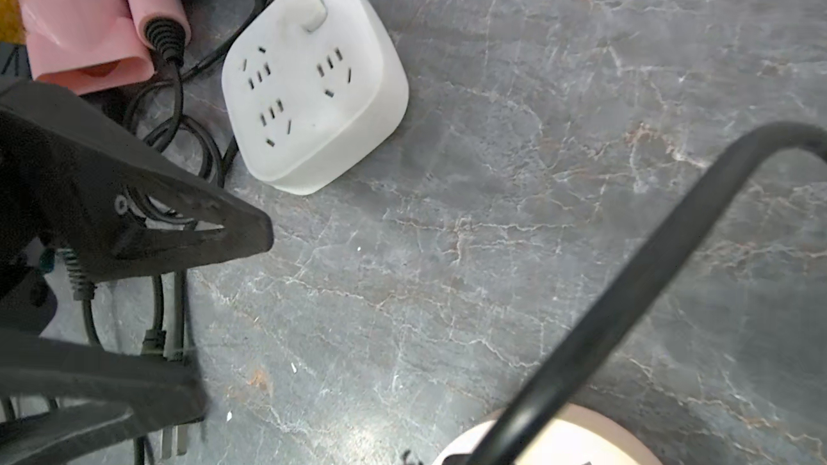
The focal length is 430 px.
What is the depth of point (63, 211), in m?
0.141
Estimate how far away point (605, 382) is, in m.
0.176
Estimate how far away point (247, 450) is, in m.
0.241
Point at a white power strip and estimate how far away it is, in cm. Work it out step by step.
Position in the image: (314, 76)
Endpoints: (237, 140), (384, 27)
Size in the image = √((384 - 237)² + (140 - 27)²) = 185 px
Real size ≈ 10.0 cm
Distance from the camera = focal length · real size / size in the image = 430 · 10.0 / 185 = 23.2 cm
